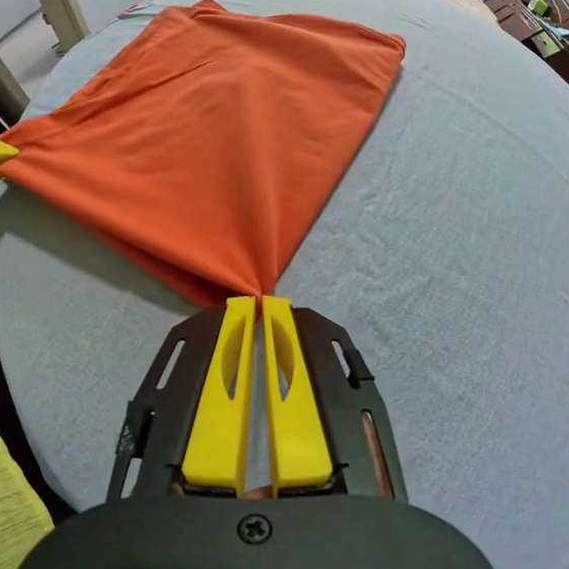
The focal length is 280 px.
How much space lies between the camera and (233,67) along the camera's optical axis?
0.383 metres

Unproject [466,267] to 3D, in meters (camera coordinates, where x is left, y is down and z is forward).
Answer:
(-0.235, -0.026, 0.327)

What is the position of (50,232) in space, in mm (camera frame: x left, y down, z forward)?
(304, -76, 291)

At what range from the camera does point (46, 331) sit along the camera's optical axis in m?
0.255

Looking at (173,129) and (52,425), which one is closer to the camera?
(52,425)

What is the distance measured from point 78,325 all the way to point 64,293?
1.79 inches

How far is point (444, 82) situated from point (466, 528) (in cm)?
77.6

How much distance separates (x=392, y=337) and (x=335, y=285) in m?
0.084

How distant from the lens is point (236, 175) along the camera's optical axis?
316 mm

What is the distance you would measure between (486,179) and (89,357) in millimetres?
612

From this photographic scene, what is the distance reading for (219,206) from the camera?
0.303 metres

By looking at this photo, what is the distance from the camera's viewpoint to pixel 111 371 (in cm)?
25.2

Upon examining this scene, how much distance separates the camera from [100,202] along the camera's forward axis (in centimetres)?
28.2

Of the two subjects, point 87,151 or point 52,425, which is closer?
point 52,425

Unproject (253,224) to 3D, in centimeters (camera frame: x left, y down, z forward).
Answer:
(3.2, -6.5, 29.8)

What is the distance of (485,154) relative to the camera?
40.5 cm

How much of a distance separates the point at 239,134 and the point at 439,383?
0.382 m

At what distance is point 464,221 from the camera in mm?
349

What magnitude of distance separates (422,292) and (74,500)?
1.542 ft

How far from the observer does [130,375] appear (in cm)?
25.3

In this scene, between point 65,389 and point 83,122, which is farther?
point 83,122
